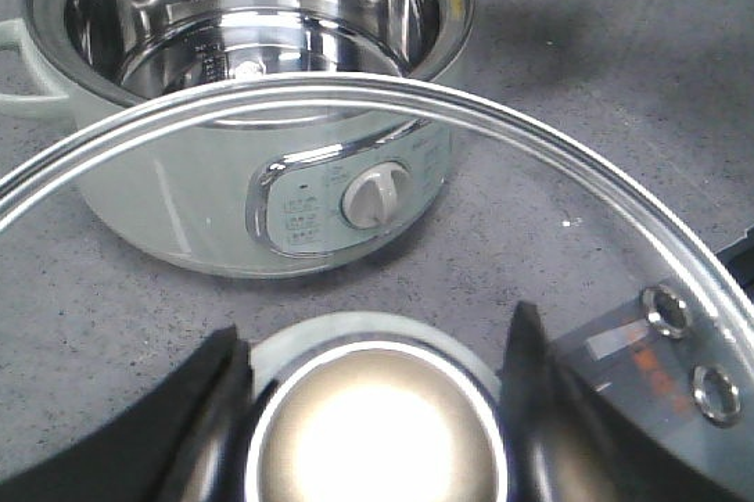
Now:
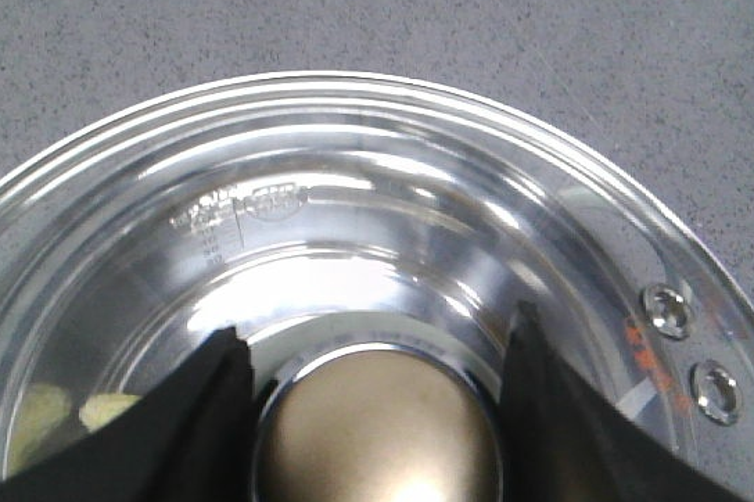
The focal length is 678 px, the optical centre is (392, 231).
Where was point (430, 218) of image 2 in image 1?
out of view
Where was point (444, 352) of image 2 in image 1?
moved
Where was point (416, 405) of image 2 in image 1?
moved
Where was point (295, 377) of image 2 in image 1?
moved
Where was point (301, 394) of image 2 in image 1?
moved
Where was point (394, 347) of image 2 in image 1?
moved
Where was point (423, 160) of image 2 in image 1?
out of view
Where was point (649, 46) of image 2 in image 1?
out of view
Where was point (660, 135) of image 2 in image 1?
out of view
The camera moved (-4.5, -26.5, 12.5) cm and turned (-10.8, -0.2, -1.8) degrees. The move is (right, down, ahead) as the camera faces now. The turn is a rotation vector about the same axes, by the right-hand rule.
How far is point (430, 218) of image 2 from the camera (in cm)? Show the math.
In image 1: out of view, so can't triangulate
Depth by eye ≈ 21.2 cm
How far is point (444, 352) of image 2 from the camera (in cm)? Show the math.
In image 1: it moved, so can't triangulate
Depth by eye ≈ 10.9 cm
